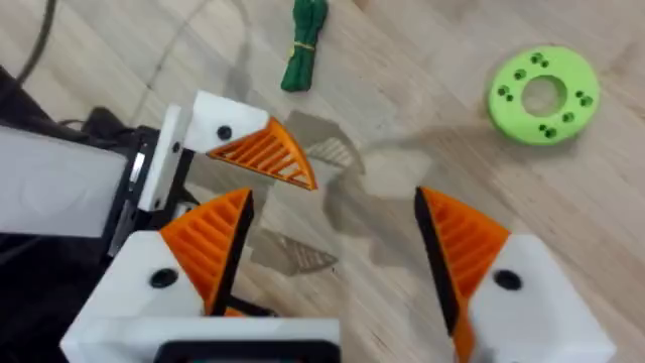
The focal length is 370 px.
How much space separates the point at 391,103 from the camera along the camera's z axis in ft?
1.261

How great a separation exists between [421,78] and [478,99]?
0.194 feet

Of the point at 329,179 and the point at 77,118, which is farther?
the point at 77,118

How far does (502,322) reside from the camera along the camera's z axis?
9.6cm

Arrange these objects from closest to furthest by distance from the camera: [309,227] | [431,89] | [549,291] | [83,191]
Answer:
[549,291] < [83,191] < [431,89] < [309,227]

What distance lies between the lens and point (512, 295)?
0.341 ft

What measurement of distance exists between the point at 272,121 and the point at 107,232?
0.424ft

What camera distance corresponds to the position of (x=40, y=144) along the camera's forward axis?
0.661ft

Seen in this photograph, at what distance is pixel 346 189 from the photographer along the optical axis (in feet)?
1.333

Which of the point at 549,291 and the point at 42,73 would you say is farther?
the point at 42,73

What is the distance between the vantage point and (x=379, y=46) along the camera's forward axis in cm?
38.1

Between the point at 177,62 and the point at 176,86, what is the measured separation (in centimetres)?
2.8

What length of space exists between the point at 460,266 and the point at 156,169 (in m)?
0.194

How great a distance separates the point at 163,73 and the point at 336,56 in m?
0.212

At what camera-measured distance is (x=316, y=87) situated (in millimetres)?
401

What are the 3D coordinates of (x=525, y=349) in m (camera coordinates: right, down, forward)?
(0.050, 0.044, 0.092)

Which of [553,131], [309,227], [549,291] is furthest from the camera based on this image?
[309,227]

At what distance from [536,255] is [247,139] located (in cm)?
18.1

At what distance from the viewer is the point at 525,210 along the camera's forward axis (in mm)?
365

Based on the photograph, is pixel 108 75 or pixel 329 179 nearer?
pixel 329 179

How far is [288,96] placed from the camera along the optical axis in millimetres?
410

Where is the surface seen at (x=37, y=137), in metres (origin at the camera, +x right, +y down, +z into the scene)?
(-0.159, -0.021, 0.202)

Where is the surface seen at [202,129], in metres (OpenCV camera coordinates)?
(-0.083, -0.031, 0.245)
